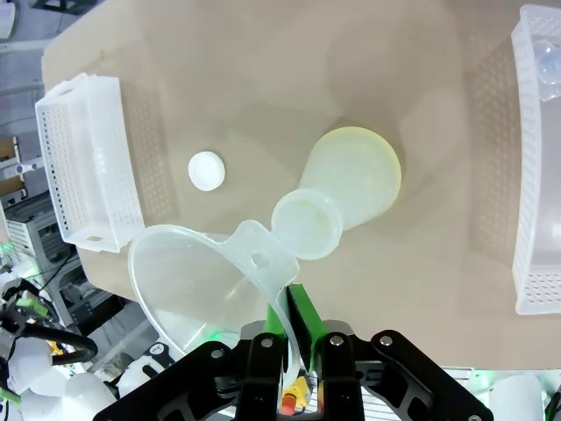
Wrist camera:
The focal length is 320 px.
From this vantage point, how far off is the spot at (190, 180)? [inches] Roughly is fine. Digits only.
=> 18
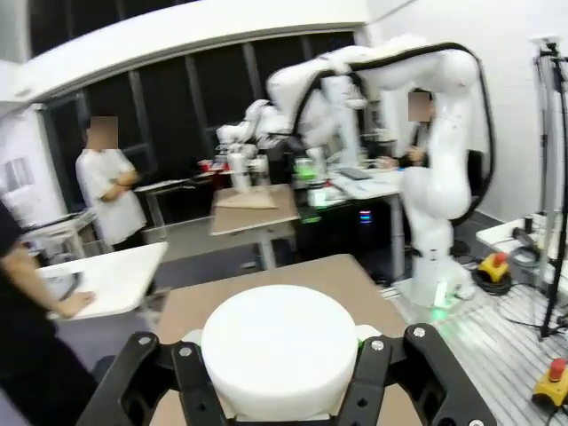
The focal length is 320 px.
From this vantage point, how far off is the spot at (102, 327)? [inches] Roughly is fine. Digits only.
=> 92
